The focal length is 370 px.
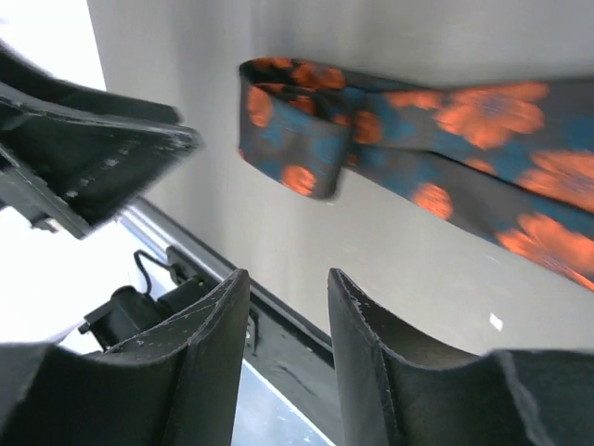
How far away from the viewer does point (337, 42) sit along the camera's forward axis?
232 mm

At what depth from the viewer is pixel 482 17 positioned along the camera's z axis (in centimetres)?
17.3

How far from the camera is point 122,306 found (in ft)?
1.371

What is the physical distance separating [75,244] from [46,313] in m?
0.149

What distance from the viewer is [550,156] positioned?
0.167 metres

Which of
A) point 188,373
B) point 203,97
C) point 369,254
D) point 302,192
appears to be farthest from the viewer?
point 203,97

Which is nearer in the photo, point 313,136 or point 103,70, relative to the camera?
point 313,136

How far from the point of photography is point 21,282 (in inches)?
24.89

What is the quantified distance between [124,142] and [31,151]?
4.4cm

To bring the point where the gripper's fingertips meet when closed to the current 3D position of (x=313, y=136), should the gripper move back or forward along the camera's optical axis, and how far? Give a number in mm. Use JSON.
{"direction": "forward", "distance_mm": 56}

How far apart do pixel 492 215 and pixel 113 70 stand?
0.480 m

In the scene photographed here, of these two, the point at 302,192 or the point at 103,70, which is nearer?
the point at 302,192

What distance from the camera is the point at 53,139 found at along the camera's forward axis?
182 millimetres

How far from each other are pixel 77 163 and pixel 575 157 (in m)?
0.243

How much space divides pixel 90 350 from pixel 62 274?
36.3cm

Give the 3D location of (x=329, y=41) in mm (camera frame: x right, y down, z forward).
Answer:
(21, -120, 235)

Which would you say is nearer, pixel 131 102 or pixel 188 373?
pixel 188 373

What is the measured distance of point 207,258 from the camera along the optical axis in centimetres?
48.2

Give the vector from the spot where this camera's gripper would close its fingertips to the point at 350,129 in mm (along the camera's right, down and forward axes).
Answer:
(33, -73, 50)

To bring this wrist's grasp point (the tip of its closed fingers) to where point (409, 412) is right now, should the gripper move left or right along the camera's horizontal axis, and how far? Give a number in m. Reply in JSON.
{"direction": "right", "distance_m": 0.021}

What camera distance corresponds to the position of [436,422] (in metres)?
0.047

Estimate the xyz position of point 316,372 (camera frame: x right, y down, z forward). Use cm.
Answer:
(2.1, 15.9, 39.6)

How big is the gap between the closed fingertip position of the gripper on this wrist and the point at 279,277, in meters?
0.234

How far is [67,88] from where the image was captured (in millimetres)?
228

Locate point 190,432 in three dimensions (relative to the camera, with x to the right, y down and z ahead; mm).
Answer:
(-20, 38, 66)

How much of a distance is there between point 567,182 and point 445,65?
0.084m

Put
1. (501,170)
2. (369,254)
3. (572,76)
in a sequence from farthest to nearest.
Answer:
(369,254)
(501,170)
(572,76)
